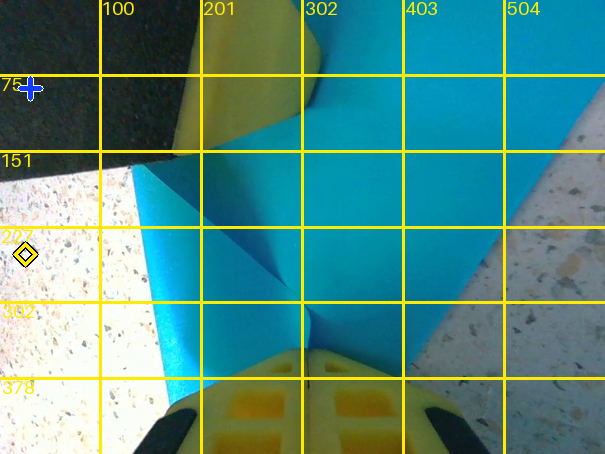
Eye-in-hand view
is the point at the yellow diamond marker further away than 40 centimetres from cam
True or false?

false

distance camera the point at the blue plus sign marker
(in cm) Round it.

5 centimetres

